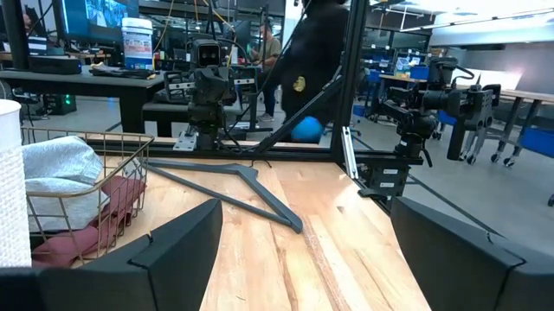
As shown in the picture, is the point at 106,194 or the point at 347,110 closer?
the point at 106,194

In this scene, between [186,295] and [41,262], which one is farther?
[41,262]

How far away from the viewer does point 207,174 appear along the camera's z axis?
64.0cm

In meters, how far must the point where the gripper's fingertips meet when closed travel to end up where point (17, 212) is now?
0.21

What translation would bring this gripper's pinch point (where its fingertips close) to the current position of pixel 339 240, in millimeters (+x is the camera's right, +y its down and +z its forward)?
(86, 112, 335)

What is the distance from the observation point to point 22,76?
0.92 metres

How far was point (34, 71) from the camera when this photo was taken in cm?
94.5

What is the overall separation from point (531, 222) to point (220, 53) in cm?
305.4

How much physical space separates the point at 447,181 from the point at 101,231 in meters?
3.50

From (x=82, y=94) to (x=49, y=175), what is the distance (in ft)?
2.48

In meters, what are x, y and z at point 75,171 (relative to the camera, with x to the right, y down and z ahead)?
(-0.279, 0.018, 0.380)

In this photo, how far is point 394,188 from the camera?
2.800 ft

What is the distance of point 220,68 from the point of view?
545 mm

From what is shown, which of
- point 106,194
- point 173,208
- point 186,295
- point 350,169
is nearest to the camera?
point 186,295

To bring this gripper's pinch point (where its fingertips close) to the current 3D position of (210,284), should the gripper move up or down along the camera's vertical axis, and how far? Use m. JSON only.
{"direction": "down", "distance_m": 0.133}

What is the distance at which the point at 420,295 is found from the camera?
348mm

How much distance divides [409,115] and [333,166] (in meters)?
0.27

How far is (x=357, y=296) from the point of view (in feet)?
1.11

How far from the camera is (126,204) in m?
0.42

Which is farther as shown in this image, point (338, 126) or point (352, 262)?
point (338, 126)

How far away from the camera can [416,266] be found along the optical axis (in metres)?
0.09

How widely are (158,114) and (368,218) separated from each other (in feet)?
2.73

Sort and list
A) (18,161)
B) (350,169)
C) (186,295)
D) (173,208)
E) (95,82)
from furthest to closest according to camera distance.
(95,82) > (350,169) > (173,208) > (18,161) > (186,295)

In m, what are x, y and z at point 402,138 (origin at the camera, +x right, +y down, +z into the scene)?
(0.381, -0.061, 0.866)

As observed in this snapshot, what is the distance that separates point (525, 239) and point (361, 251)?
8.193 ft

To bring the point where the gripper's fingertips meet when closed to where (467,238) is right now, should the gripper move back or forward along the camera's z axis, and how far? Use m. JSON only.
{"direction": "back", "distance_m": 0.039}

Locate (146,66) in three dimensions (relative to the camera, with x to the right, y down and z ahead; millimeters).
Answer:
(-540, -376, 1133)
